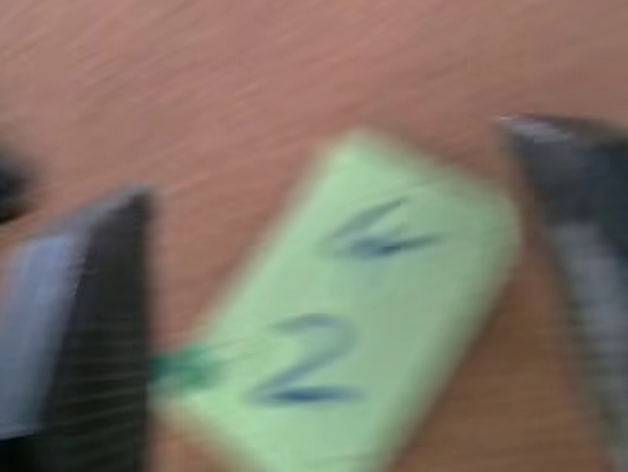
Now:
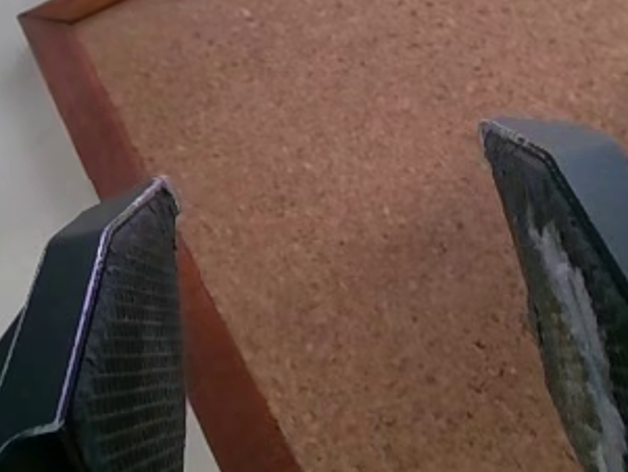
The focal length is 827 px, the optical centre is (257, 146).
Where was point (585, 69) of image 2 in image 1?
[194, 8]
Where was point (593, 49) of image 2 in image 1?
out of view
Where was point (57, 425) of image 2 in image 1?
on the gripper
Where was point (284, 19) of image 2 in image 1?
out of view
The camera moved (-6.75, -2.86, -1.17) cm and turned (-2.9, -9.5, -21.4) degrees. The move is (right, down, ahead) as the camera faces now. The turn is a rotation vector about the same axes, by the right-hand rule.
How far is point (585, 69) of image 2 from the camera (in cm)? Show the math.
Same point in image 1: (194, 8)
Lens distortion: small
With the camera's turn undone = (194, 8) rotated by (2.9, 9.5, 21.4) degrees = (392, -24)
Parallax in x = 392 - 585 = -193 px
Pixels from centre = 392 - 257 = 135 px
Depth = (focal length · move right - pixels from centre · move ahead) / parallax = (827 · (-6.75) - 135 · (-1.17)) / (-193) = (-5582.25 - (-157.95)) / (-193) = -5424.3 / (-193) = 28.1 cm
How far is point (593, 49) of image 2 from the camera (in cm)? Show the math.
Same point in image 1: out of view, so can't triangulate
Estimated depth ≈ 28.3 cm
